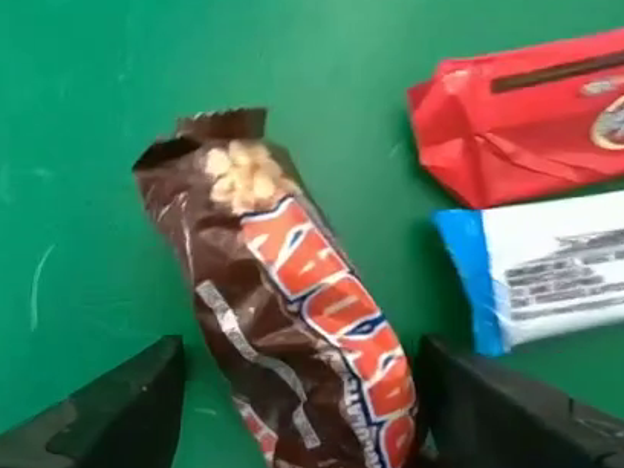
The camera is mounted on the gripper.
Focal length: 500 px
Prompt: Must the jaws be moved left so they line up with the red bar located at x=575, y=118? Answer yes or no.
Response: No

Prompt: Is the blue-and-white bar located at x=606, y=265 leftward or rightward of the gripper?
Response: Right

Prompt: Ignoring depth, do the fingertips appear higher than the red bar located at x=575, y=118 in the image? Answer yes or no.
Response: No

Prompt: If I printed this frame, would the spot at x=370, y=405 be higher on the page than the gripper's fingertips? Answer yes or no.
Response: No

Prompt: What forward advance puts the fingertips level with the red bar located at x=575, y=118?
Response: Approximately 0.016 metres

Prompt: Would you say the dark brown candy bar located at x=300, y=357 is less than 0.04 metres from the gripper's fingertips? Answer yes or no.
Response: Yes

